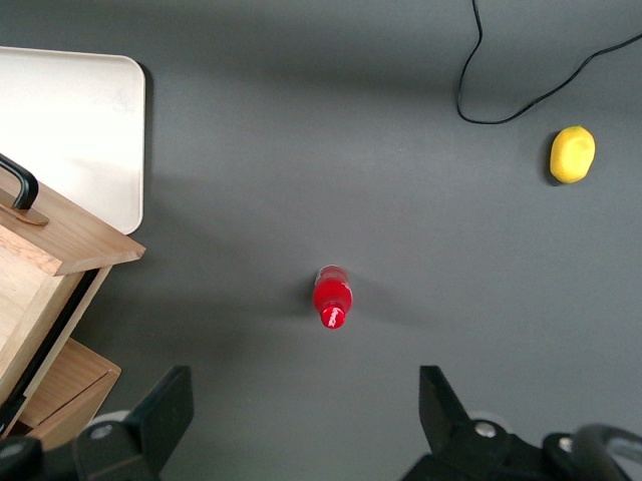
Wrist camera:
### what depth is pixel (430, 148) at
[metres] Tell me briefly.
Pixel (430, 148) is at a depth of 0.593 m.

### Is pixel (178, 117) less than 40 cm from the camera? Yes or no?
No

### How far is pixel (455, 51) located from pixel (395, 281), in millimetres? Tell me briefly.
The direct distance between pixel (455, 51) and pixel (395, 281) works out to 361 mm.

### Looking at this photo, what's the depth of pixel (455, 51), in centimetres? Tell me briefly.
Pixel (455, 51) has a depth from the camera of 57.6 cm.

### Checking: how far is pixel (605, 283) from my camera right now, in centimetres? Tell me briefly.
Pixel (605, 283) is at a depth of 62.0 cm.

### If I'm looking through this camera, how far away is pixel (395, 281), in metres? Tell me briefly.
Pixel (395, 281) appears at a camera distance of 0.618 m.

